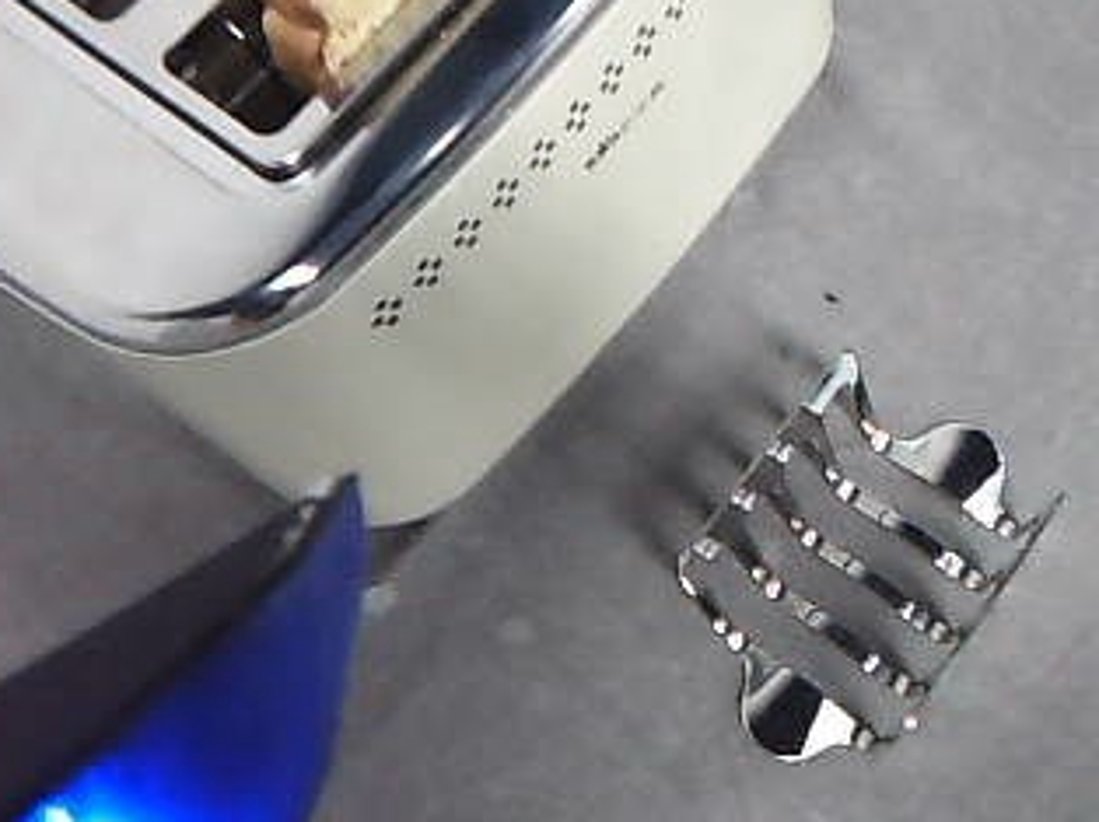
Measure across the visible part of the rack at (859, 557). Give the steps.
Real size ≈ 10.7 cm
Opposite edges: (745, 722), (936, 428)
Apparent size = √((936 − 745)² + (722 − 428)²) = 351 px
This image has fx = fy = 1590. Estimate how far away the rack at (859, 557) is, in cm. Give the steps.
Depth = focal length × real size / apparent size = 1590 × 10.7 / 351 = 48.5 cm
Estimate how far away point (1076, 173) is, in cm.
54.2
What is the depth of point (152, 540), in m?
0.51
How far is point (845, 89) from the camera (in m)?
0.56
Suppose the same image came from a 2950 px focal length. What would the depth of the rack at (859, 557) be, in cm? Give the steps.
Depth = focal length × real size / apparent size = 2950 × 10.7 / 351 = 89.9 cm
